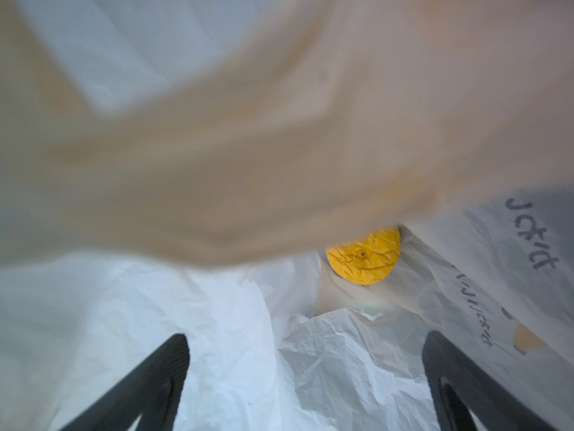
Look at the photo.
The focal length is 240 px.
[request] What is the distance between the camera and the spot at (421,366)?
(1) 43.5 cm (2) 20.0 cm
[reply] (2) 20.0 cm
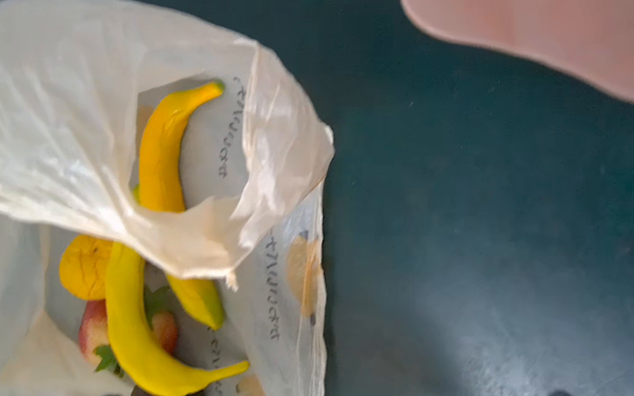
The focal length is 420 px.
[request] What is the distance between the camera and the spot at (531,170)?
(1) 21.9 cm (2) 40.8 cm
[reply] (1) 21.9 cm
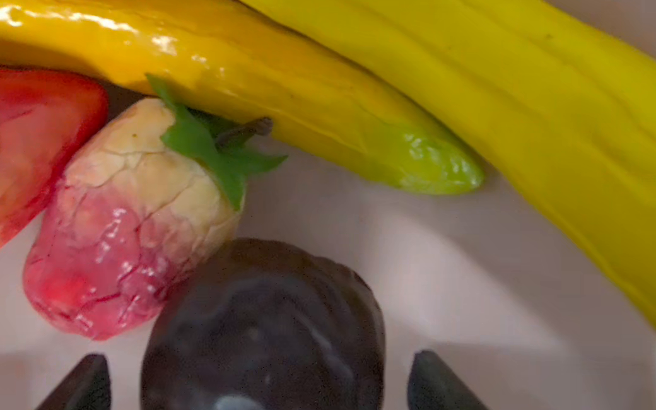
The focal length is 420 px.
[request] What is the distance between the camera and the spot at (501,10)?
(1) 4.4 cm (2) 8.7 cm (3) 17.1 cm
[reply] (2) 8.7 cm
